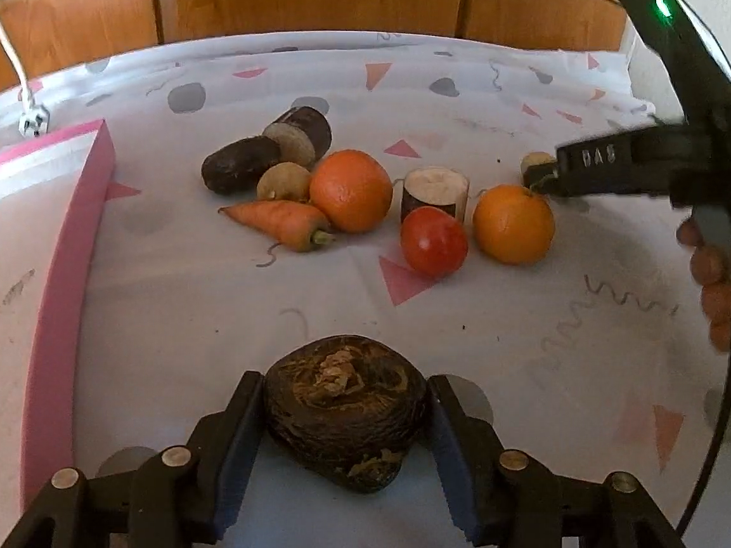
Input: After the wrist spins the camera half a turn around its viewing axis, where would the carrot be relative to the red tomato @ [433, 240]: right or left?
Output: Right.
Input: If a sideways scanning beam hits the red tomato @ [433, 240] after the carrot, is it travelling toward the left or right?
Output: Right.
